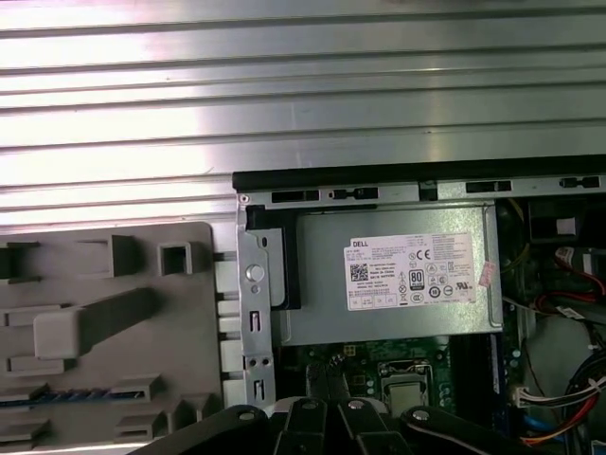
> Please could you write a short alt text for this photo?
Overhead view of an opened computer case next to a grey moulded fixture on a ridged metal worktop.
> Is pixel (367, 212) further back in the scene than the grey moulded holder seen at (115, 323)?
no
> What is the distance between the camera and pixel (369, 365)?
roughly 0.358m
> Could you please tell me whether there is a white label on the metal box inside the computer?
Yes, there is a white printed label on the metal box.
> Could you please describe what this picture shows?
An open desktop computer with a Dell-labelled metal power supply, a green circuit board and bundled cables lies on a ridged metal surface beside a grey moulded fixture, with a dark gripper at the bottom edge.
